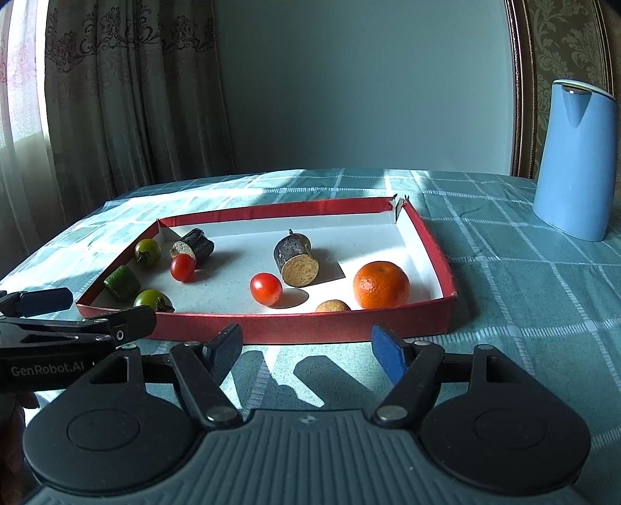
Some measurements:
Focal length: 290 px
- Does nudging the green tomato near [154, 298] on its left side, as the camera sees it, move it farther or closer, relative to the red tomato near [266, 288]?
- Closer
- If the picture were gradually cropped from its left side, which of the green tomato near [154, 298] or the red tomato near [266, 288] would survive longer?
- The red tomato
